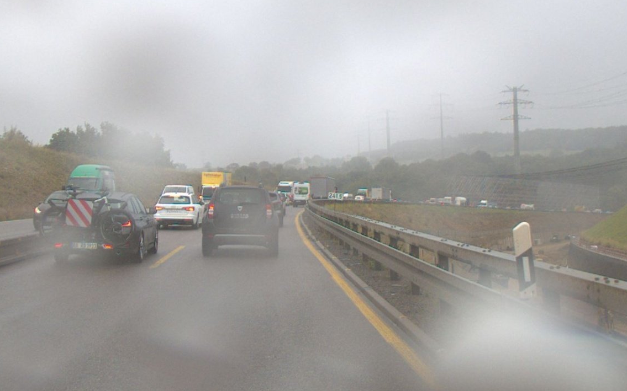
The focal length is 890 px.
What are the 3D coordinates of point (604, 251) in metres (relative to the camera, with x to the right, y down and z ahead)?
(2.13, 0.39, 6.70)

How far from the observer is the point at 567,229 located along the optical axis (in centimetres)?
680

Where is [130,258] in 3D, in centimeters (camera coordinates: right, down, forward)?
(-357, 118, 1722)

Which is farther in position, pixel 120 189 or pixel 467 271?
pixel 120 189

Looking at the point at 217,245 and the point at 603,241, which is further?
the point at 217,245

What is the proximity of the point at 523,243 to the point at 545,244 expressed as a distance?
0.52 feet

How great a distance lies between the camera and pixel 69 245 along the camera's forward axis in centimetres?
1662

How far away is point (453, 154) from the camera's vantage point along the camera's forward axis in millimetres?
6849

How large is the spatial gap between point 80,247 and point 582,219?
38.7 ft

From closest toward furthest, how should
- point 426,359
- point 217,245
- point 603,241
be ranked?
point 603,241 < point 426,359 < point 217,245

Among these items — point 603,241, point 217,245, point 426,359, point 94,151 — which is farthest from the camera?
point 217,245

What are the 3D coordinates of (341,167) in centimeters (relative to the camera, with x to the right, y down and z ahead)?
(97, -93, 3158)

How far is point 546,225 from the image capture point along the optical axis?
22.3 ft

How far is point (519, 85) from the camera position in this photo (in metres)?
6.78

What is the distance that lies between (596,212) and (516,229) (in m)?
0.58

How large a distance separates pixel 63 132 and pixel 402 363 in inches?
413

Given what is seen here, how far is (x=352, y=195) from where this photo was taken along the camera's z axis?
3162cm

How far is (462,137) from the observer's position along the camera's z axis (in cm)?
695

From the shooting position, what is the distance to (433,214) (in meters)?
6.94

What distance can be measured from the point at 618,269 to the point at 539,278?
56 centimetres

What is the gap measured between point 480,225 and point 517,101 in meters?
0.94

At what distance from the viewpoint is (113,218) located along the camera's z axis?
16.9m

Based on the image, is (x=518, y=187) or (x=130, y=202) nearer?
(x=518, y=187)
